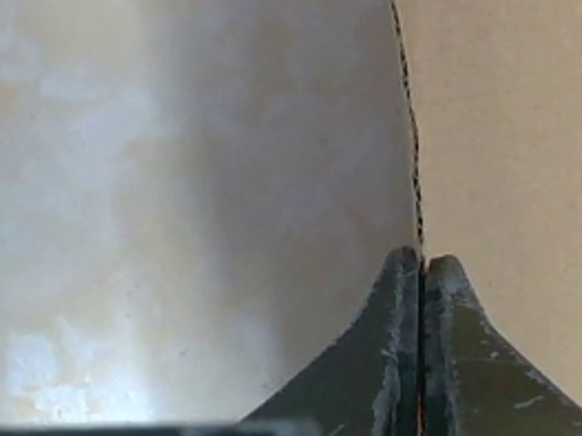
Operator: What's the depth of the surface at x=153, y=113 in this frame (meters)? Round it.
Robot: Approx. 0.27 m
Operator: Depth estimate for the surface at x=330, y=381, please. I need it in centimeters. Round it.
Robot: Approx. 9 cm
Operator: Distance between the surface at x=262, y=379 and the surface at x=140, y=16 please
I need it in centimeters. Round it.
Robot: Approx. 12 cm
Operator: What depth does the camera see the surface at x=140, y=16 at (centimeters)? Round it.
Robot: Approx. 26 cm
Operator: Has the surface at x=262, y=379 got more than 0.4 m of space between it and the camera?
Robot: No
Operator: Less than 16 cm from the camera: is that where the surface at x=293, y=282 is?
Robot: No
